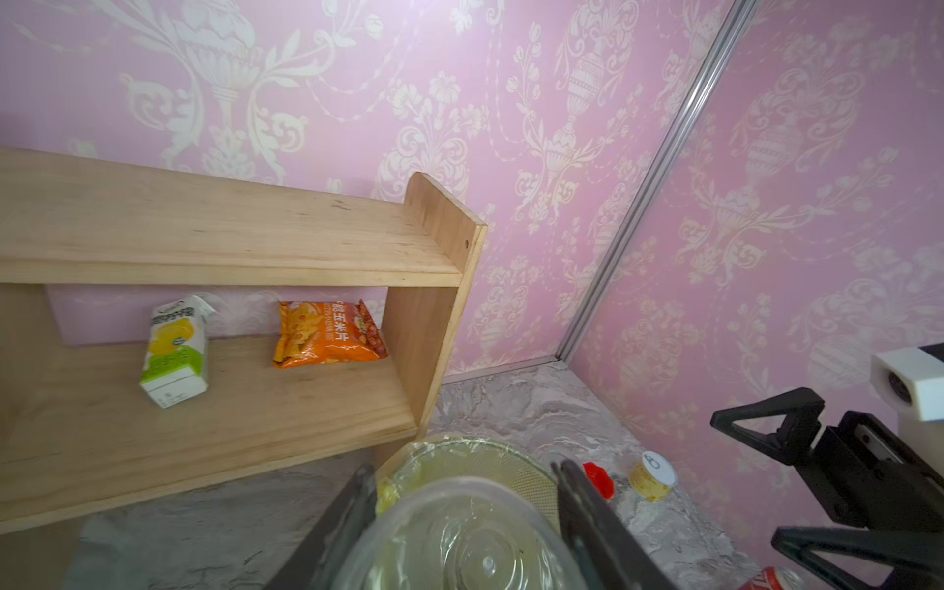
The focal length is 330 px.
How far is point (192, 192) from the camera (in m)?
0.317
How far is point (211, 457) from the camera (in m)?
0.334
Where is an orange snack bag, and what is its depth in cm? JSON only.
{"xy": [329, 333], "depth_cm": 46.1}
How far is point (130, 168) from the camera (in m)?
0.322
